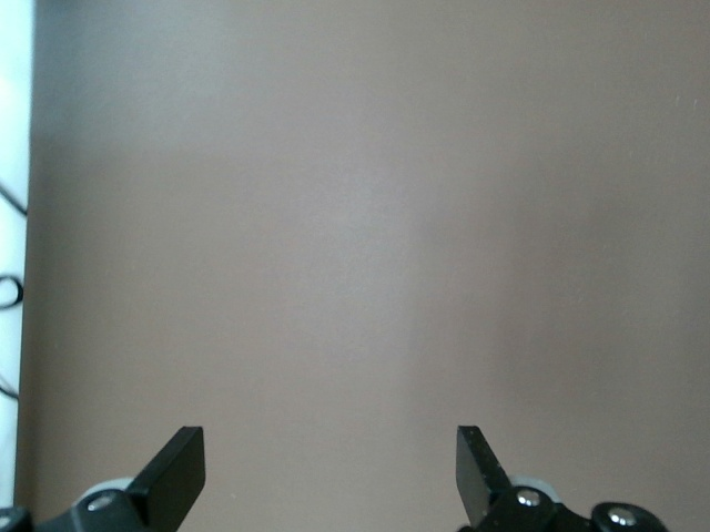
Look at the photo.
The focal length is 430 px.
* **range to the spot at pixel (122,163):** 48.6 cm
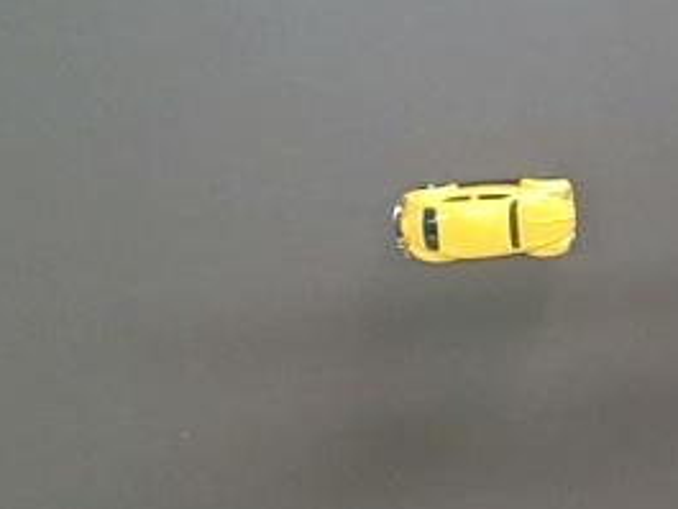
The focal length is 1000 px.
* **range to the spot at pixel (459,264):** 62.2 cm
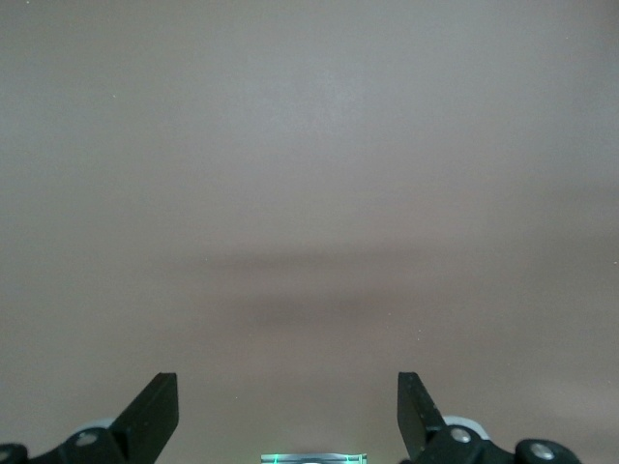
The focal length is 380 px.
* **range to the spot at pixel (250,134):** 57.9 cm
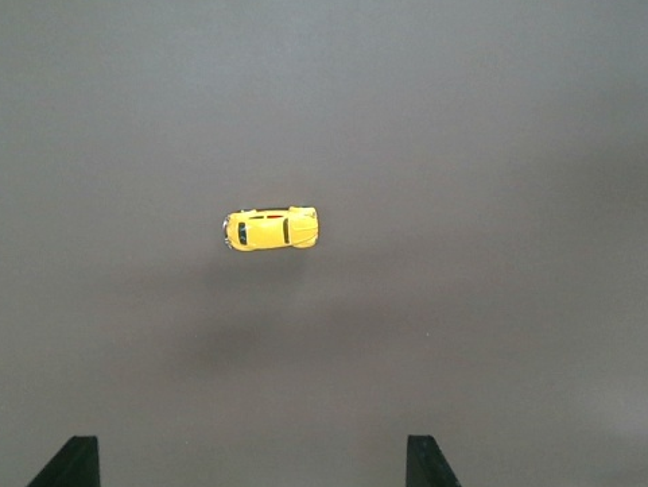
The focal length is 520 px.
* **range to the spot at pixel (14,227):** 59.3 cm
